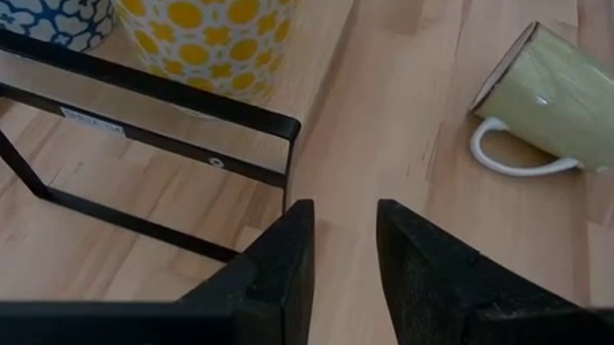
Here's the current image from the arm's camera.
Suppose the picture is rotated 180 degrees. Which side of the gripper would the handle near (x=493, y=124) then be on, right or left?

left

Looking at a transparency of this image from its reverse side, is the handle near (x=493, y=124) to the right or left?

left

